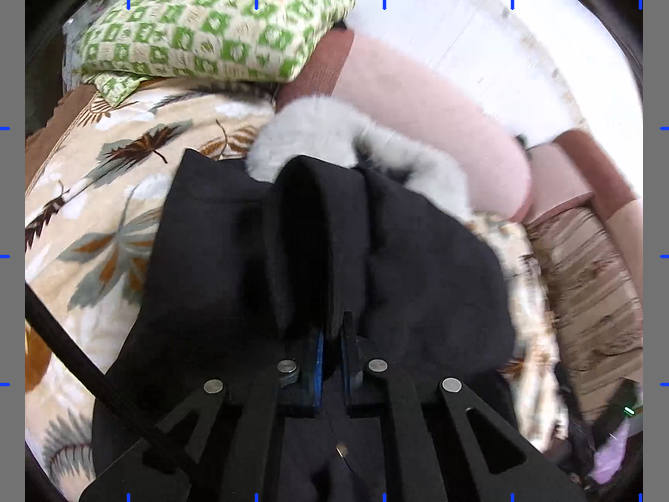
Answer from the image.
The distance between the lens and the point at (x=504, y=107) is 531 mm.
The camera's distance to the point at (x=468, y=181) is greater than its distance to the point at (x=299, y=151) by 247 mm.
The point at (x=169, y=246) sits 157 mm from the camera.
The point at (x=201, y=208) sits 172 mm from the camera.
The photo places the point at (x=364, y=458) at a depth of 162 mm.
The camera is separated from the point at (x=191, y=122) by 261 mm.
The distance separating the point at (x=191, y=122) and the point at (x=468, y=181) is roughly 582 mm.
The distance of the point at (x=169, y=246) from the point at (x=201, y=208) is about 41 mm.
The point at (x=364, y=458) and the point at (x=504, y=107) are 973 mm apart.
